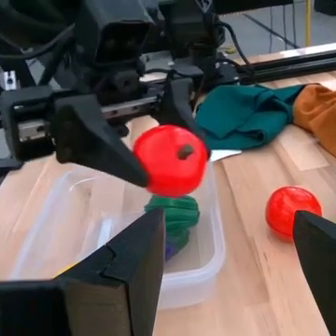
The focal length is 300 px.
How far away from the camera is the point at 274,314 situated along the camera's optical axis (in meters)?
0.24

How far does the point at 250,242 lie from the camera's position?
1.000ft

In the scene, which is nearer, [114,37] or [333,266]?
[333,266]

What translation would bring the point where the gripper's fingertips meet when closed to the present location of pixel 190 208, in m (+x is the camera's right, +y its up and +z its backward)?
(0.003, -0.023, -0.204)

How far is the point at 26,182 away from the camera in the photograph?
475 mm

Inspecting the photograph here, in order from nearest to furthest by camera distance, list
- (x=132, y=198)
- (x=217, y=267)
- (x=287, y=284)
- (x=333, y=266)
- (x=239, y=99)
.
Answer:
(x=333, y=266)
(x=217, y=267)
(x=287, y=284)
(x=132, y=198)
(x=239, y=99)

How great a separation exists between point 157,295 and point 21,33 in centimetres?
25.5

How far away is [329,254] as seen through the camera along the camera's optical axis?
0.264 feet

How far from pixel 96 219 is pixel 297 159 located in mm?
272

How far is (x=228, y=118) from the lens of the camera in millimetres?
492

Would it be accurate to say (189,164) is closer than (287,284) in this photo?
Yes

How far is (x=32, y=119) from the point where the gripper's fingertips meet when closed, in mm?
173

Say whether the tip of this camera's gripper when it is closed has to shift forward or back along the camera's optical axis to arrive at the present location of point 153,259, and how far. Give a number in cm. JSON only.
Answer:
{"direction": "back", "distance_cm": 2.4}

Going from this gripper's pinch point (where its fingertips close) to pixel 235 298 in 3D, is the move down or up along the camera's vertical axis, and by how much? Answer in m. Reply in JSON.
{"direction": "down", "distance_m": 0.095}

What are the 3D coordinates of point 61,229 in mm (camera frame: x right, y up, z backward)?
(-124, -73, -368)

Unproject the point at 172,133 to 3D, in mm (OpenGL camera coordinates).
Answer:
(4, 25, -224)

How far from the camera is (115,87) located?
0.26 meters

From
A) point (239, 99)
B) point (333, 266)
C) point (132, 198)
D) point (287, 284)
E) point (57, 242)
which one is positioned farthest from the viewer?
point (239, 99)

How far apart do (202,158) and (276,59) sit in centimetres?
57.6

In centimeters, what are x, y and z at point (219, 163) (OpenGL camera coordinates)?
(7.3, 0.7, -42.7)

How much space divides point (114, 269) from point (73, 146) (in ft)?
0.60

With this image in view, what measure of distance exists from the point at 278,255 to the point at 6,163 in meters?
0.45

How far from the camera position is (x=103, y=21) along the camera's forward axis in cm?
21.7

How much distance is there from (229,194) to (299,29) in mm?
3247

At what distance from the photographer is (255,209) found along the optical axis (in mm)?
340

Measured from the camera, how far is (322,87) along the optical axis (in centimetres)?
46.3

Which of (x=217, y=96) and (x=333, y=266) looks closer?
(x=333, y=266)
